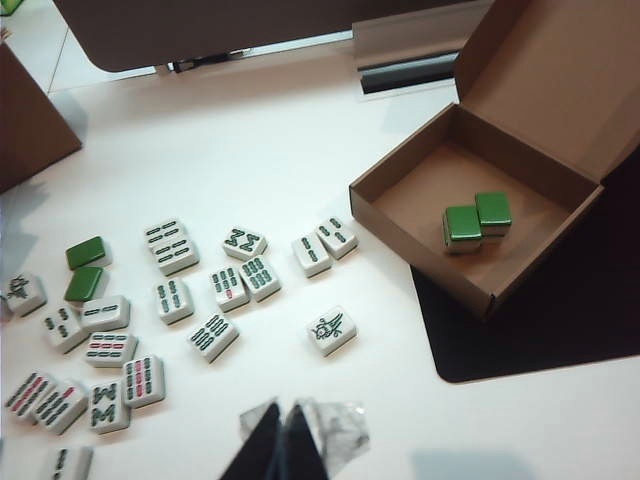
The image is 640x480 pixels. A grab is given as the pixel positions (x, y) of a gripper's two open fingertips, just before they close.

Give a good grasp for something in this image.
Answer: [[198, 321], [229, 361]]

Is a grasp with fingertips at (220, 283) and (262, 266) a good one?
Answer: No

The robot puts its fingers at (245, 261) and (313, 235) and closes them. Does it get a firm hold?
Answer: No

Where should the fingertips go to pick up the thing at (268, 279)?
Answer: [[204, 281], [274, 257]]

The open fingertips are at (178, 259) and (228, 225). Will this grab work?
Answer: No

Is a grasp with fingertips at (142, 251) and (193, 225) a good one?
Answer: Yes

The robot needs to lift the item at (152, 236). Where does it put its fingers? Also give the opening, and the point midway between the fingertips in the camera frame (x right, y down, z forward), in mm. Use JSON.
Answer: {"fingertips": [[147, 262], [198, 236]], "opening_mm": 68, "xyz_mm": [-194, 10, 568]}

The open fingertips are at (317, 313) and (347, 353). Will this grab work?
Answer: Yes

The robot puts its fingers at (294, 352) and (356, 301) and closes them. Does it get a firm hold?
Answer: Yes

